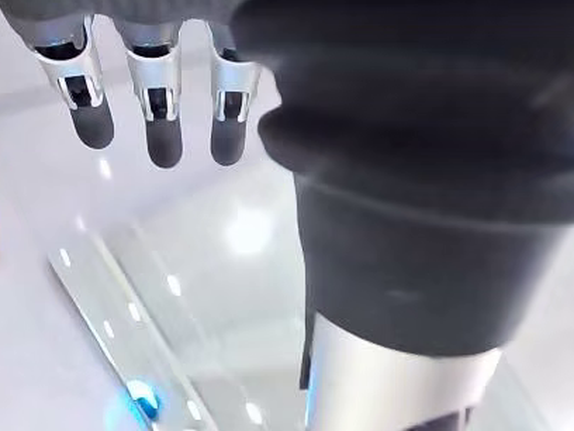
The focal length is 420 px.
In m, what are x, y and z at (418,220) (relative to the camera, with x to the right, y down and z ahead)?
(0.020, 0.001, 0.067)

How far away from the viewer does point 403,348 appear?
0.310 feet

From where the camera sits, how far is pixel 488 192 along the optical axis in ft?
0.21

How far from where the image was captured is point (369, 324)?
92mm

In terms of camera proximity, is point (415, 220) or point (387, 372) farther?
point (387, 372)

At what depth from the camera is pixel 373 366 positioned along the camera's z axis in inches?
4.04

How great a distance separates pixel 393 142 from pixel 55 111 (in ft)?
2.12

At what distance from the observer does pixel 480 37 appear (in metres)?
0.05

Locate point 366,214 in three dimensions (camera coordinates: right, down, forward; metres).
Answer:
(0.013, 0.000, 0.072)

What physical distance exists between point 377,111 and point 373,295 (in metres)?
0.04

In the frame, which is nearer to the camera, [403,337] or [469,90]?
[469,90]

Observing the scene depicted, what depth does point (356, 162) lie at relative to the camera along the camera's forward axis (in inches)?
2.67

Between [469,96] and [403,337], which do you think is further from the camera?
[403,337]

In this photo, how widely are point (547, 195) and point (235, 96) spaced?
0.13m

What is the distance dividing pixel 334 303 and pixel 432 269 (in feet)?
0.09

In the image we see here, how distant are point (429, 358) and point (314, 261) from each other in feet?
0.11

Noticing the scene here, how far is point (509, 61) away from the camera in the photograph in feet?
0.19

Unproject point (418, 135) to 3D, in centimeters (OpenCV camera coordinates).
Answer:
(1.9, -1.2, 6.6)

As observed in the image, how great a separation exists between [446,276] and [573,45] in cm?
3.7

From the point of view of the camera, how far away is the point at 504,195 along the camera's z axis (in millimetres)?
64

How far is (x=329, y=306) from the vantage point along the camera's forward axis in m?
0.10
